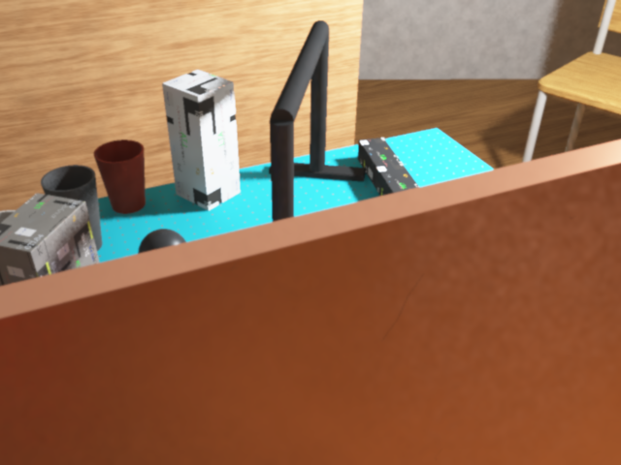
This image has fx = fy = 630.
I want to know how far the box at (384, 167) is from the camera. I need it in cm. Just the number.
100.5
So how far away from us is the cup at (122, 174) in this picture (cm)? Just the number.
90.5
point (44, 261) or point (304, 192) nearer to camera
point (44, 261)
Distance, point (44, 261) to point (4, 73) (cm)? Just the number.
68.7
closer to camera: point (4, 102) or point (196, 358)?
point (196, 358)
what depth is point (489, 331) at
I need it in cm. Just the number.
37.3
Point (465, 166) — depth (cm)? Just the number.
108.7
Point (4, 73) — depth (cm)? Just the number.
114.8
